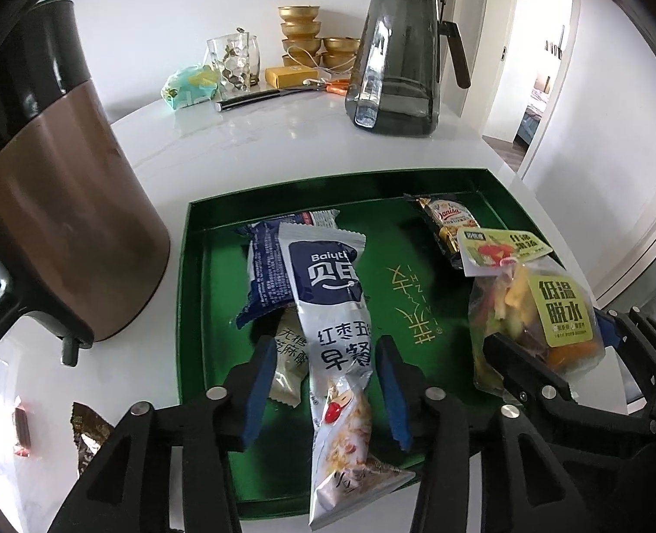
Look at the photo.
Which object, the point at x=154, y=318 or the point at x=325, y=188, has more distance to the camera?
point at x=325, y=188
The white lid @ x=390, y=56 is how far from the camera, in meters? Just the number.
not found
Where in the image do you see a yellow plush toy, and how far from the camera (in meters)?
not in view
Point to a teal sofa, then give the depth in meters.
not in the image
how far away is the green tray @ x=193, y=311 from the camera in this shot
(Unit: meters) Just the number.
0.156
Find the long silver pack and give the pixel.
x=336, y=329
